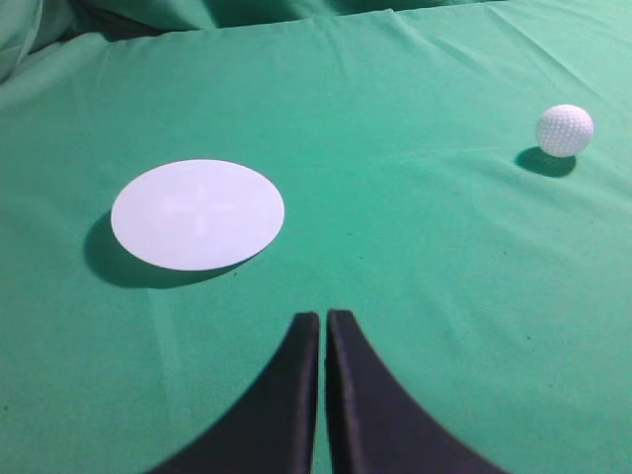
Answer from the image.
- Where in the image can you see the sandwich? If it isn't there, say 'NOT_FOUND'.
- NOT_FOUND
- Guess how far the flat white round plate is from the lens. Roughly is fine. Use a full sentence. If it isn't there, say 'NOT_FOUND'.
- The flat white round plate appears at a camera distance of 32cm.
- Out of the point at (39, 229) and the point at (469, 412), which one is the farther away? Use a full sentence.
- Measured from the camera, the farther of the point at (39, 229) and the point at (469, 412) is the point at (39, 229).
- Tell me the distance from the camera to the point at (320, 81). Roughly is fine. Use a full sentence.
- The distance between the camera and the point at (320, 81) comes out to 47cm.
